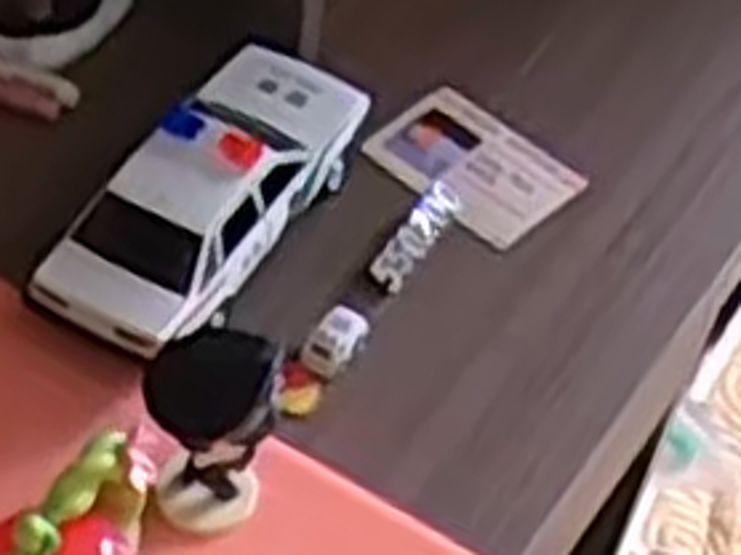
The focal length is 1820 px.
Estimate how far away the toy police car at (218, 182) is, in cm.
78.4
